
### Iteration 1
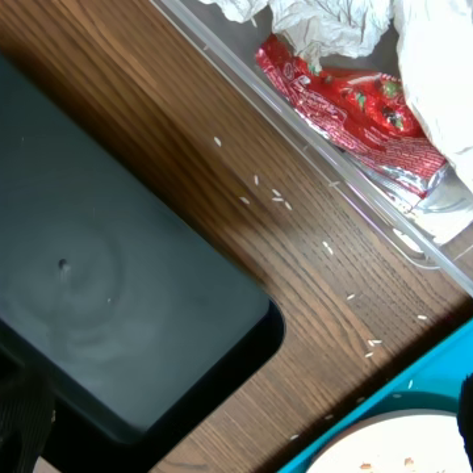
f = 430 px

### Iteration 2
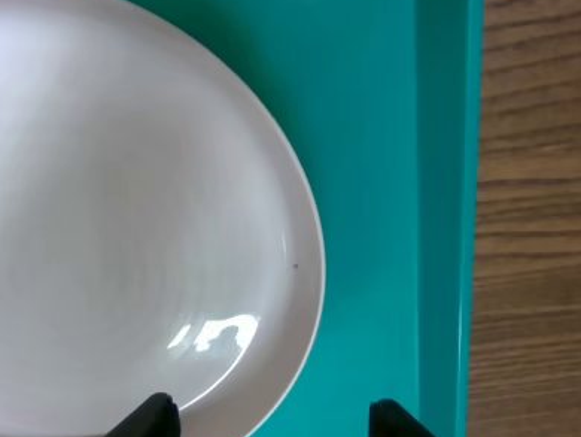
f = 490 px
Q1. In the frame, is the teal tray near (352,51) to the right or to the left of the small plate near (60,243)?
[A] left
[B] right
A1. [B] right

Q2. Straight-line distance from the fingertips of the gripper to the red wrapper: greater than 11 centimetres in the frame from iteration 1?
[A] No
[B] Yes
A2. [B] Yes

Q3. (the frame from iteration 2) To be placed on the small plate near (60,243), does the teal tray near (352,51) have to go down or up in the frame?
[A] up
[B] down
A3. [B] down

